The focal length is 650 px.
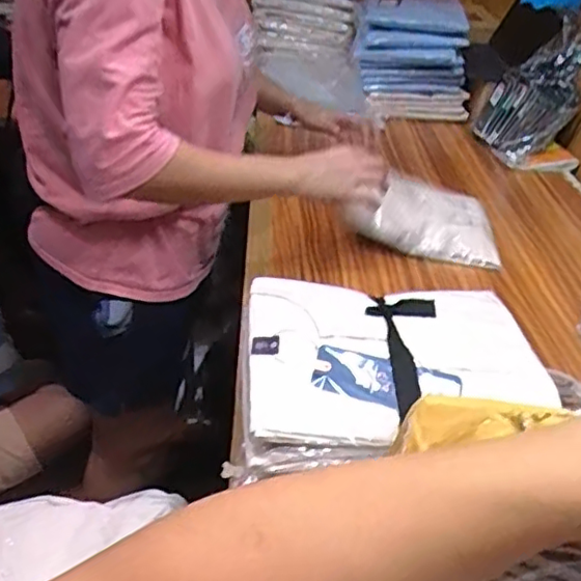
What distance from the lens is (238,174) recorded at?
2.536 ft

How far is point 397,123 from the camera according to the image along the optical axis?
55.80 inches

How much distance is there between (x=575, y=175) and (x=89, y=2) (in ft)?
3.127

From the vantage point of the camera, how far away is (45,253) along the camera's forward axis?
2.928ft

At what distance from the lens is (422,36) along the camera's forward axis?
52.31 inches

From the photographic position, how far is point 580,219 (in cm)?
110.1

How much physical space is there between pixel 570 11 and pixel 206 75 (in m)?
0.767

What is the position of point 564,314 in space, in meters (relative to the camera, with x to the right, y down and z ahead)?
(0.366, 0.032, 0.864)

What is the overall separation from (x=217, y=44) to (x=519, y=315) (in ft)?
1.727

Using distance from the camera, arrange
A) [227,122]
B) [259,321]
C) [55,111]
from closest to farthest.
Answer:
[259,321]
[55,111]
[227,122]

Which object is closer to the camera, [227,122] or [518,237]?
[227,122]

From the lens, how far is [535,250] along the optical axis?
985mm

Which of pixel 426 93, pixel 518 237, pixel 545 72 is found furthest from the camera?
pixel 426 93

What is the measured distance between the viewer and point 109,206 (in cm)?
81.2

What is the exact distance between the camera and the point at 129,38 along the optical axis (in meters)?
0.667

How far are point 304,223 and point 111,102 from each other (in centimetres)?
40.2

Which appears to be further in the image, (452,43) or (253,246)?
(452,43)

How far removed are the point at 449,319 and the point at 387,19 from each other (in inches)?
37.39

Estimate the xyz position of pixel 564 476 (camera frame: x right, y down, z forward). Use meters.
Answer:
(0.086, 0.058, 0.204)

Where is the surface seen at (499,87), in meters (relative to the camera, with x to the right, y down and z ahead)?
(0.420, -0.407, 1.292)

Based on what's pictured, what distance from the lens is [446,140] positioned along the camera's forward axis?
52.98 inches

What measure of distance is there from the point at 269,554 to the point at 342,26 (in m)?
1.568

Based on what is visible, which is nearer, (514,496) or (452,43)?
(514,496)
